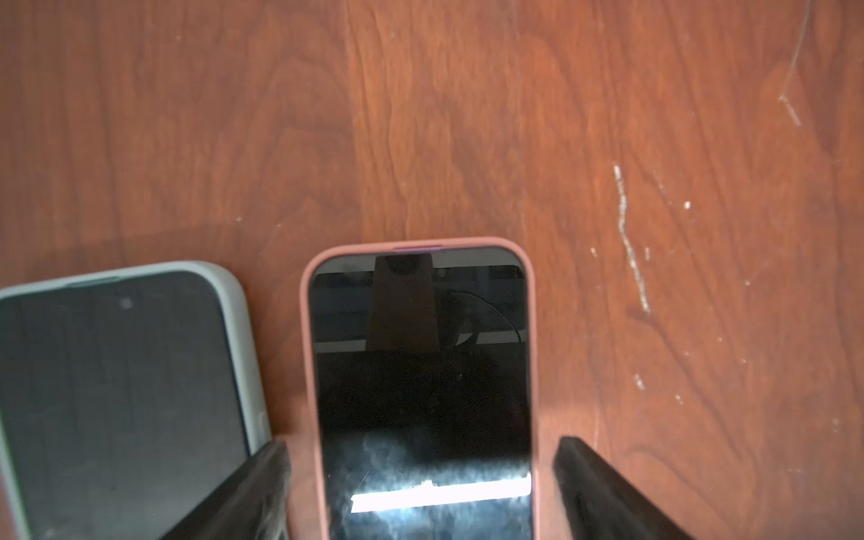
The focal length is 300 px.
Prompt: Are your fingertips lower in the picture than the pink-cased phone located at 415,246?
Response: Yes.

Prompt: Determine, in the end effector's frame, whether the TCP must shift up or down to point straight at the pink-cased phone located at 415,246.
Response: Move up.

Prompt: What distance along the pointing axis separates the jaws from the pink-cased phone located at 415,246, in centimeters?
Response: Still 3.5cm.

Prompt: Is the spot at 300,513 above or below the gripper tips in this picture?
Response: In the picture, the spot at 300,513 is below the gripper tips.

